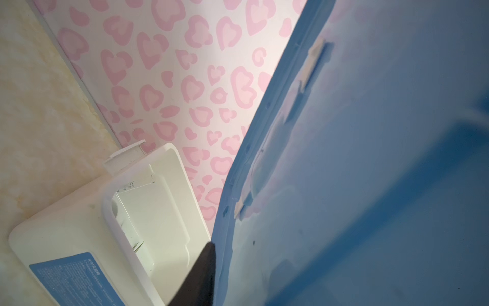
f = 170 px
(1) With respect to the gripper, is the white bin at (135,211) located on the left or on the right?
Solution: Left
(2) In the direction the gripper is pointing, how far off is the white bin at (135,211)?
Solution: 26.2 centimeters
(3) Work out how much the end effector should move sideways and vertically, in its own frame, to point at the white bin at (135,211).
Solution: 26.5 centimeters left, then 22.5 centimeters down
